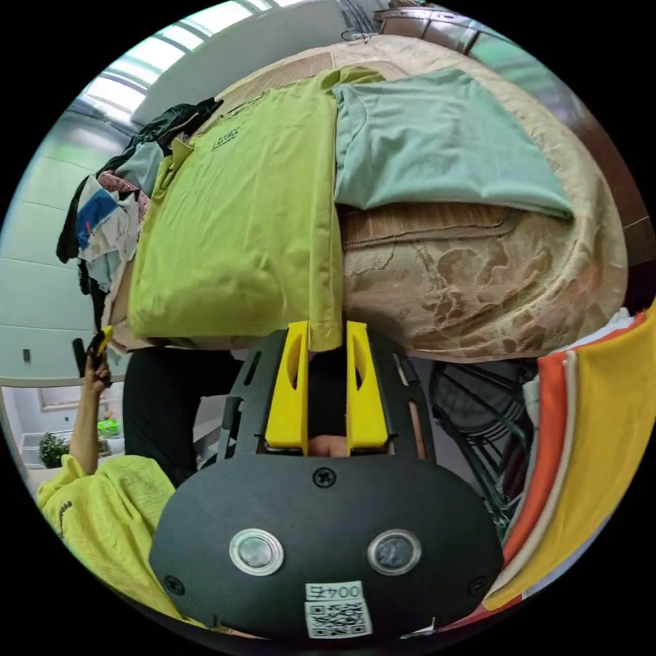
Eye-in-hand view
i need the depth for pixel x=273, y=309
I'd say 249 mm.
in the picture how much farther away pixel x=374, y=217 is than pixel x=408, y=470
Depth difference is 140 mm.
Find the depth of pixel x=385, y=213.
Roughly 180 mm from the viewpoint.
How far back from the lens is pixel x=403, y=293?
That's 196 mm.
